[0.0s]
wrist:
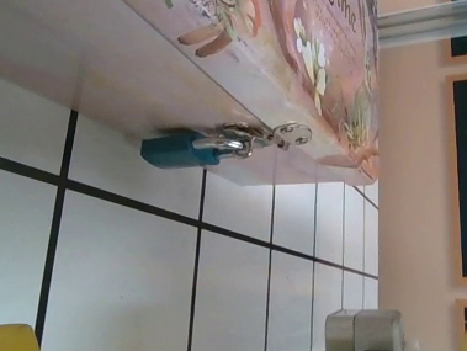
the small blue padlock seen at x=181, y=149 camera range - 197 mm
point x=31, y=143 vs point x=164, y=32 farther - point x=31, y=143
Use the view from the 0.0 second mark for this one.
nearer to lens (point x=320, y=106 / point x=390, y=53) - point x=320, y=106
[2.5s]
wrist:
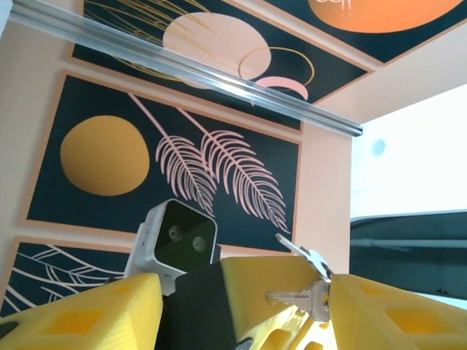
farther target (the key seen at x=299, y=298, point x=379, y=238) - point x=379, y=238
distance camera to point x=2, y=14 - 562 mm
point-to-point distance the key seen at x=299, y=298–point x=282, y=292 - 6 mm
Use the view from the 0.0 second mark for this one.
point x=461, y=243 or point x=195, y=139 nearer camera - point x=195, y=139
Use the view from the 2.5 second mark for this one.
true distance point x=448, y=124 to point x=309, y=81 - 1596 mm
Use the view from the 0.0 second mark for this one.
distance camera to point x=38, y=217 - 170 mm
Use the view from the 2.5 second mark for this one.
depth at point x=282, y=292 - 112 mm
